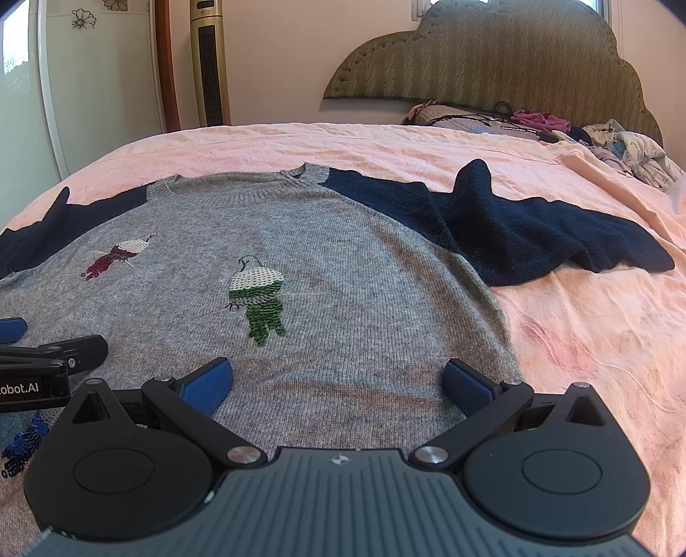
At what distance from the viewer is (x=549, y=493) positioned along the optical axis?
0.04 metres

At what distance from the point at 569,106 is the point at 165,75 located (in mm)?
2011

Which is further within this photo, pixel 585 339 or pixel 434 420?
pixel 585 339

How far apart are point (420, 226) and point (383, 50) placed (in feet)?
4.18

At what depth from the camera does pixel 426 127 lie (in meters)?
0.59

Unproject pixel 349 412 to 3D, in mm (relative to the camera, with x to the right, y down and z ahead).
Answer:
(3, 54, 131)

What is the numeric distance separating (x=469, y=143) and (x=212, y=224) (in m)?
0.48

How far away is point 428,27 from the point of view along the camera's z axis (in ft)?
3.23

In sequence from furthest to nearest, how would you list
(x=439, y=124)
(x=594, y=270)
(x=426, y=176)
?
1. (x=439, y=124)
2. (x=426, y=176)
3. (x=594, y=270)

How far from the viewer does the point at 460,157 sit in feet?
1.43

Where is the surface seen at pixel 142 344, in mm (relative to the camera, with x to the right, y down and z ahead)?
(-115, 33, 157)

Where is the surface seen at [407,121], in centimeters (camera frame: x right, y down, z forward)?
(26.8, -67.9, 115.7)

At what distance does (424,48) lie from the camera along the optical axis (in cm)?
105.3

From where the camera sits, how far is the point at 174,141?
568mm

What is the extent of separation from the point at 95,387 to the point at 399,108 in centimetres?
149.0

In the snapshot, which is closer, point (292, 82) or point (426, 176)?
point (426, 176)

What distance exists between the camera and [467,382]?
0.350 ft

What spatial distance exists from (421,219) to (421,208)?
1.9 centimetres

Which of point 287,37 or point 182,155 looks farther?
point 287,37

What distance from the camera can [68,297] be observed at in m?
0.18

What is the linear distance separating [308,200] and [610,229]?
0.32 metres

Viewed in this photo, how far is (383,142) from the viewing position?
0.48 m

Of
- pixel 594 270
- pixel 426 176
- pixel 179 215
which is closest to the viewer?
pixel 594 270
